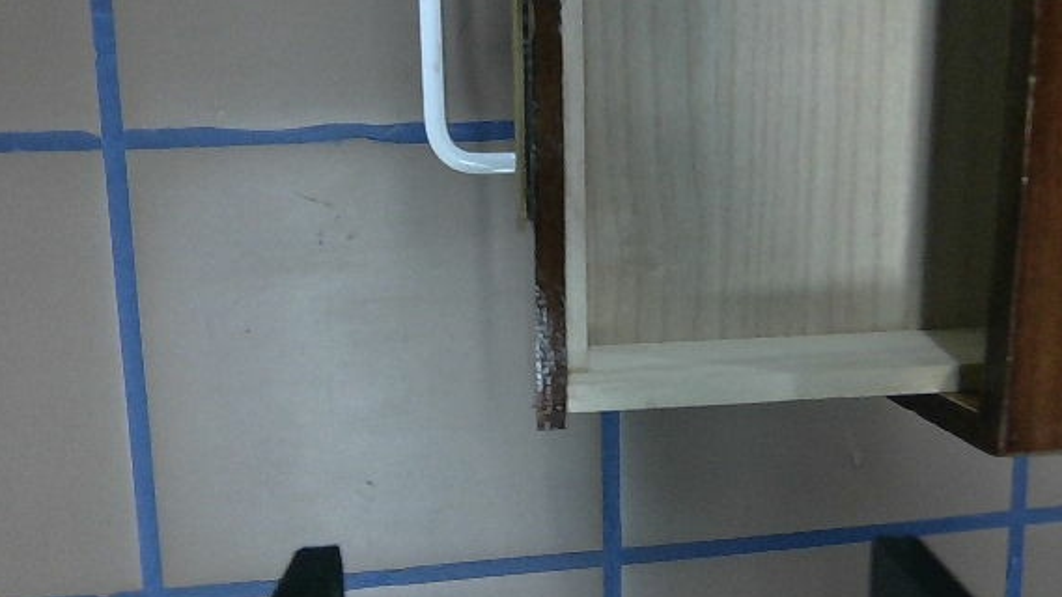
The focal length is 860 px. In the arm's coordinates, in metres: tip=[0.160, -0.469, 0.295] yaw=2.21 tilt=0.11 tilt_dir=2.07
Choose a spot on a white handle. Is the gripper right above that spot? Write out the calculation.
White handle: pixel (473, 163)
Spot straight below the gripper: (493, 292)
Gap right in the picture ~ -0.010 m
Gap up in the picture ~ 0.069 m
Picture right, in the arm's axes = (cos(yaw), sin(yaw)) = (cos(2.21), sin(2.21)) = (-0.597, 0.803)
Picture up, in the arm's axes = (-sin(yaw), cos(yaw)) = (-0.803, -0.597)
Move = gap right * picture right + gap up * picture up = -0.010 * (-0.597, 0.803) + 0.069 * (-0.803, -0.597) = (-0.049, -0.049) m
Target = tip + move = (0.160, -0.469) + (-0.049, -0.049) = (0.111, -0.518) m
Length of the move = sqrt((-0.049)**2 + (-0.049)**2) = 0.069 m
Lined up (within 0.02 m)? 0.069 >= 0.02, so no
